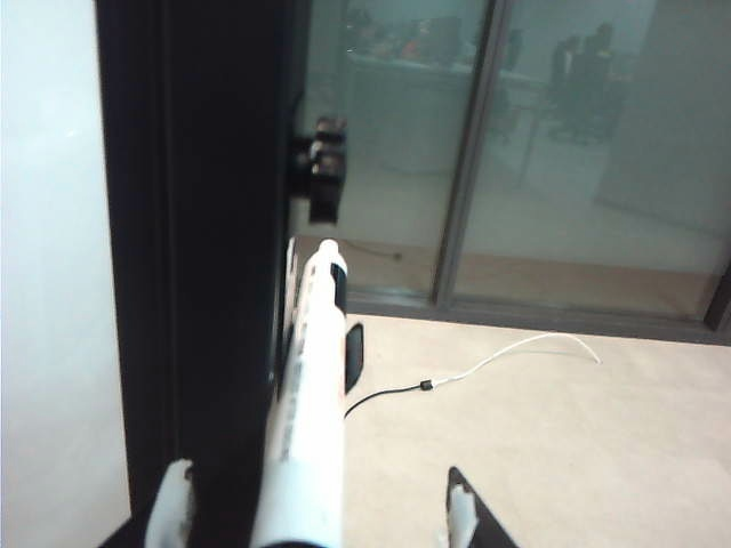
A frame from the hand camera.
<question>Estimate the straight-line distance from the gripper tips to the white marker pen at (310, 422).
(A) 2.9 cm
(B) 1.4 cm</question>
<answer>B</answer>
